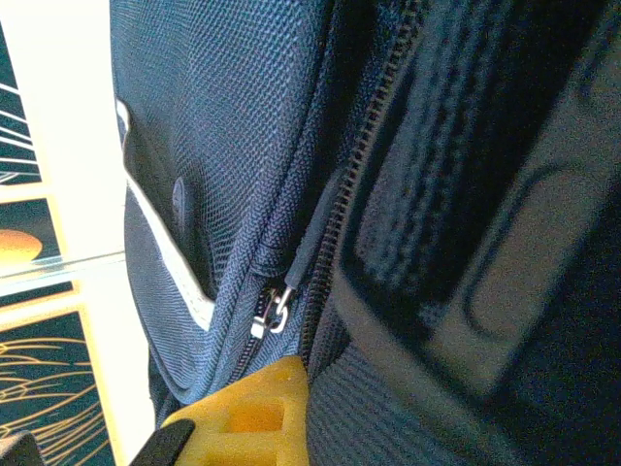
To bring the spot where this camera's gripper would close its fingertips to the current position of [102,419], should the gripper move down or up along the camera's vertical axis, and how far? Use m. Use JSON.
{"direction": "down", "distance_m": 0.298}

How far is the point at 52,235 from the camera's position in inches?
26.88

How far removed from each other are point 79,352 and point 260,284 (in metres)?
0.788

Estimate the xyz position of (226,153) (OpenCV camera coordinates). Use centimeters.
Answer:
(-2.4, -2.3, 10.8)

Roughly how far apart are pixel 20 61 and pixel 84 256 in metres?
0.488

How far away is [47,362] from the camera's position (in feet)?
2.296

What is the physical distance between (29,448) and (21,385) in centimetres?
63.5

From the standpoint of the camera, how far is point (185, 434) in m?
0.059

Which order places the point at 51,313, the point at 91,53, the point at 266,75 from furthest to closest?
the point at 51,313 > the point at 91,53 > the point at 266,75

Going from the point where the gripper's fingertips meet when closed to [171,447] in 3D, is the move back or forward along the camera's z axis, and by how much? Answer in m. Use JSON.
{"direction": "back", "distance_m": 0.037}

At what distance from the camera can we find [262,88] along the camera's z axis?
0.289ft

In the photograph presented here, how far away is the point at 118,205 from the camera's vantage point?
0.667 meters

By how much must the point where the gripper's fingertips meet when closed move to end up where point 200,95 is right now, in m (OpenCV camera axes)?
(-0.035, -0.077, 0.023)

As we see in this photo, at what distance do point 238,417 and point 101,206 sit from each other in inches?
26.93

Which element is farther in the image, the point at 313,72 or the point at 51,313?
the point at 51,313

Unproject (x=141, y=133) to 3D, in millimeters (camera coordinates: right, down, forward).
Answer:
(-83, -51, 187)

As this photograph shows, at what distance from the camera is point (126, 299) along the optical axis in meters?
0.800

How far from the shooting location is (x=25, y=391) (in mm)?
670

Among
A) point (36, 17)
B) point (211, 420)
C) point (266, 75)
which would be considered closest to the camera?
point (211, 420)

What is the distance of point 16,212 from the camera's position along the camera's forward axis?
59.2cm

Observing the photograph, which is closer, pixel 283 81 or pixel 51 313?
pixel 283 81

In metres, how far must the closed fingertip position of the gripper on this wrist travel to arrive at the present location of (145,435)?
0.760

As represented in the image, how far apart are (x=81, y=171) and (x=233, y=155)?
1.829ft

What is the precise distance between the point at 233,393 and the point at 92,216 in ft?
2.322

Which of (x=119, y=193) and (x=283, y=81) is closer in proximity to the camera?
(x=283, y=81)

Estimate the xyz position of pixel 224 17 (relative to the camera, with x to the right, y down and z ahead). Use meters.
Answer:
(-0.022, -0.055, 0.096)

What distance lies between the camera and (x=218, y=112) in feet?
0.354
